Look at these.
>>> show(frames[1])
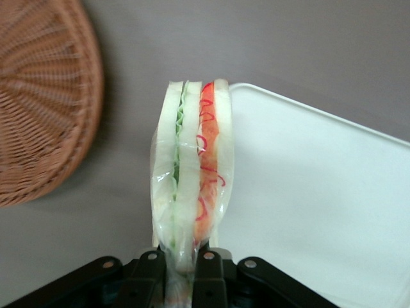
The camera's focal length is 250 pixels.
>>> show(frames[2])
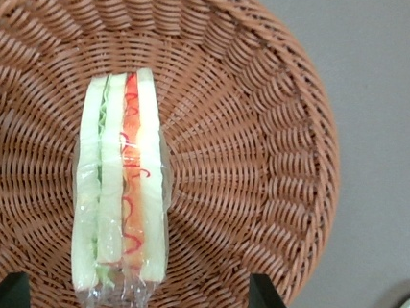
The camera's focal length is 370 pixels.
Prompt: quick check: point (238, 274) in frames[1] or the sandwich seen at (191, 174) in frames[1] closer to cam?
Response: Point (238, 274) in frames[1].

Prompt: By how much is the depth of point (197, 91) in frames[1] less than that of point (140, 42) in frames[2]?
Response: 101 mm.

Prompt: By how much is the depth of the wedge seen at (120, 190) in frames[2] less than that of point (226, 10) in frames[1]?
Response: 84 mm.

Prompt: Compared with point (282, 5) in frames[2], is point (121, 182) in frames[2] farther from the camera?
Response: No.

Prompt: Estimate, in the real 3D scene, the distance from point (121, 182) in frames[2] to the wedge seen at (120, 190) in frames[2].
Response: About 5 mm.

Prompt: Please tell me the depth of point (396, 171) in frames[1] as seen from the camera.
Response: About 330 mm.

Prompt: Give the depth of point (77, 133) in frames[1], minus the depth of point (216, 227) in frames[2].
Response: -42 mm.

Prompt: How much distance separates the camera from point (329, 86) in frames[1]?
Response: About 305 mm.

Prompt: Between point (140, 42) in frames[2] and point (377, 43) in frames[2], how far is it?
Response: About 192 mm.

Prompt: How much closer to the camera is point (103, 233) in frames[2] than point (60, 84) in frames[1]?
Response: 104 mm.

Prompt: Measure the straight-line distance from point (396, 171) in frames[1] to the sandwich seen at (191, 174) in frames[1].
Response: About 325 mm.

